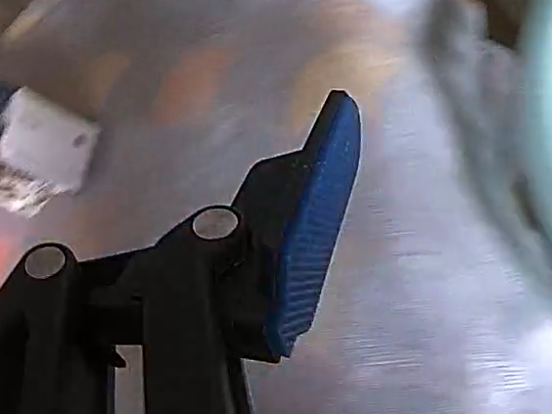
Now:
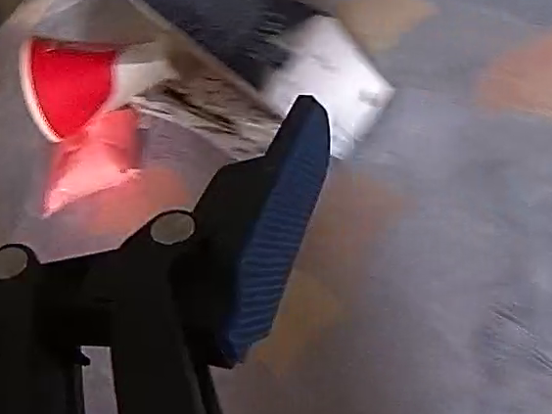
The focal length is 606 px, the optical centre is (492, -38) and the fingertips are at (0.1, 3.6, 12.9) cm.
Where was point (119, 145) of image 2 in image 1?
out of view
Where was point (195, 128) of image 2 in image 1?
out of view
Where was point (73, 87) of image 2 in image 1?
out of view
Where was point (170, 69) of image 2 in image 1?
out of view
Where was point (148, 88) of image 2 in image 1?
out of view
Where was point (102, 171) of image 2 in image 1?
out of view
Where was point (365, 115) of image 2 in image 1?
[84, 155]
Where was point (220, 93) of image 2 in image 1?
[0, 170]
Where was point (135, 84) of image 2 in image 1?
out of view
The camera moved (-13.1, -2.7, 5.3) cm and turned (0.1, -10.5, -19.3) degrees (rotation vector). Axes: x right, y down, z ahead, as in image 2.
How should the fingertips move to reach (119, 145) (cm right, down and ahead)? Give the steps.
Same point in image 1: out of view, so can't triangulate
Depth ≈ 23.1 cm
Right of the camera ≈ -17.1 cm
Down from the camera ≈ 8.4 cm
From the fingertips = (right, down, depth) - fingertips = (-17.1, 8.4, 23.1) - (0.1, 3.6, 12.9) = (-17.2, 4.8, 10.2) cm
Between the fingers? no
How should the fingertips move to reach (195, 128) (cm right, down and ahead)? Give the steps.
Same point in image 1: out of view, so can't triangulate
Depth ≈ 22.8 cm
Right of the camera ≈ -12.6 cm
Down from the camera ≈ 7.1 cm
From the fingertips = (right, down, depth) - fingertips = (-12.6, 7.1, 22.8) - (0.1, 3.6, 12.9) = (-12.7, 3.5, 9.9) cm
Between the fingers? no
